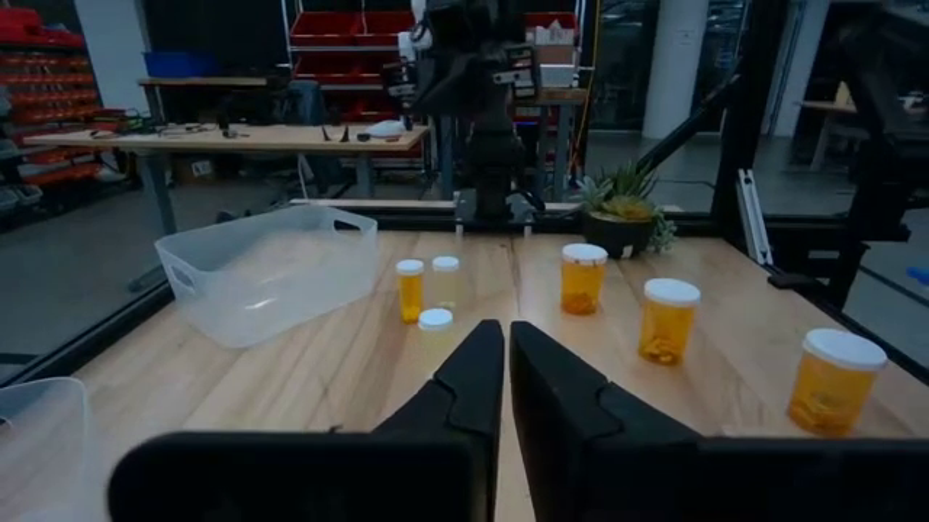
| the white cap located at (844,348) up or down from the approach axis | Down. |
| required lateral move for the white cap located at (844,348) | Right. |
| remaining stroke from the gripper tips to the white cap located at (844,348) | 19 cm. |
